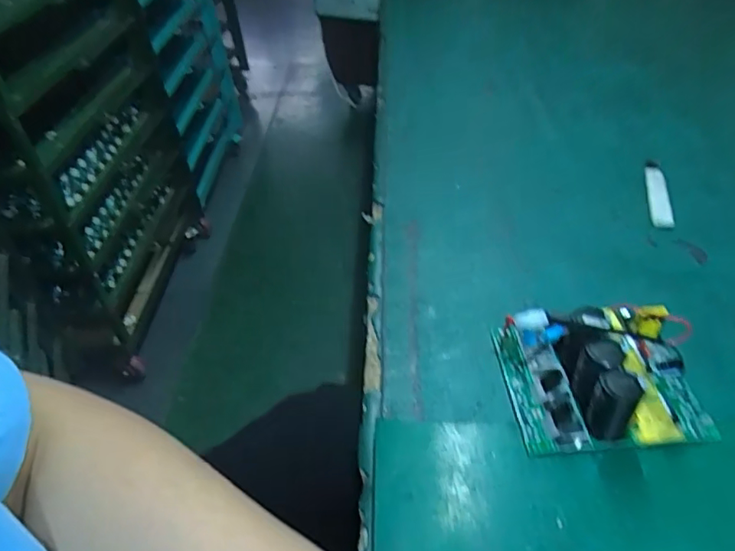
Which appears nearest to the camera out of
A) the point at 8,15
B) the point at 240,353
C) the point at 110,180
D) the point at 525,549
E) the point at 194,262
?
the point at 525,549

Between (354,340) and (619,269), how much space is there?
102.5 cm

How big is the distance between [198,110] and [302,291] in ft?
2.594

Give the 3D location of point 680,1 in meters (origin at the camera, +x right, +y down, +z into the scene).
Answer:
(0.729, -0.640, 1.252)

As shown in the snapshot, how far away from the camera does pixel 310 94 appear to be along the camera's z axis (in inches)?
109.59

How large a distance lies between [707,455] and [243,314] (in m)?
1.424

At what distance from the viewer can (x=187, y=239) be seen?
69.28 inches

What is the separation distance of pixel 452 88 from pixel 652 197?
27.52 inches

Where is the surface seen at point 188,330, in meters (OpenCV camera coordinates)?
(-0.539, 0.168, 1.620)

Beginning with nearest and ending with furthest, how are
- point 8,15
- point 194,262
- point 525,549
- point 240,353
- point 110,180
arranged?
1. point 525,549
2. point 8,15
3. point 110,180
4. point 240,353
5. point 194,262

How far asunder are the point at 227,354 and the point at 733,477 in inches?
54.96

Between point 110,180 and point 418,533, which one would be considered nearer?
point 418,533

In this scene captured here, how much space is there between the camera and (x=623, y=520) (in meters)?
0.352

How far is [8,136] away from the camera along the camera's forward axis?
3.207ft

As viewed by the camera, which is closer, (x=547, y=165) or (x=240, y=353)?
(x=547, y=165)

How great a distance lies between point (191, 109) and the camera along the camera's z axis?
188.5 centimetres

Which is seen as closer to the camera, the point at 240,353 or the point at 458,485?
the point at 458,485

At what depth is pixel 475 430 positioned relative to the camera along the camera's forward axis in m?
0.407

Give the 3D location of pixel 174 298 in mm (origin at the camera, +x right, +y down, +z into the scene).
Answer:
(-590, 69, 1643)

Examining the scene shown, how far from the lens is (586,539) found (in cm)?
34.4

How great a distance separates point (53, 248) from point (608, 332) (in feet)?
3.892

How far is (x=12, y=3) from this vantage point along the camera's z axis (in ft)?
3.453

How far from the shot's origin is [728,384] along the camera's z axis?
42.1cm
